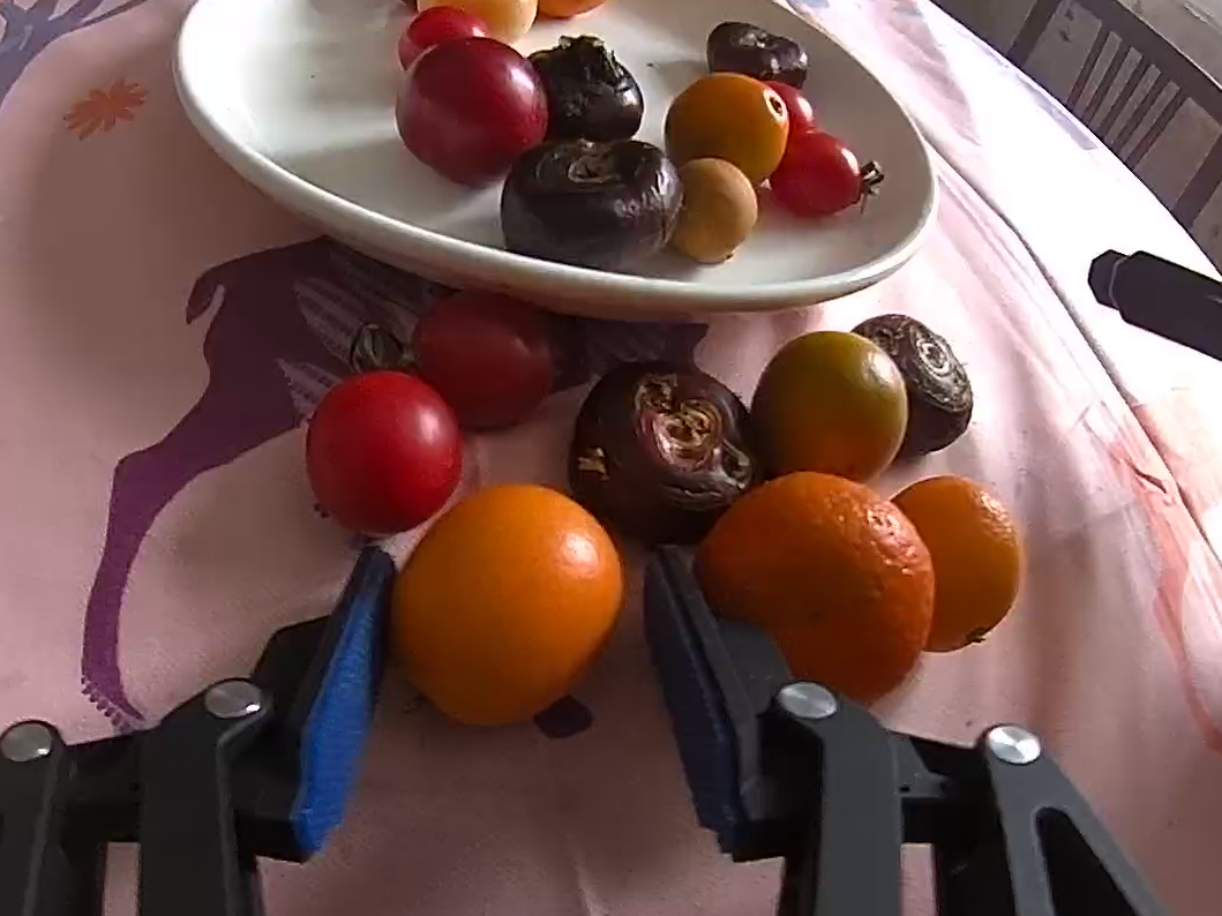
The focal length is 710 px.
1. Teleop here, how wide is the red tomato at pixel 384,451 so I can set the jaws?
A: 28 mm B: 15 mm
A: 28 mm
2. Farther one, the white plate at pixel 287,72 or the dark chestnut at pixel 576,202?
A: the dark chestnut B: the white plate
B: the white plate
3. What's the 3D distance the red tomato at pixel 384,451 to the dark chestnut at pixel 576,202?
A: 39 mm B: 73 mm C: 21 mm
B: 73 mm
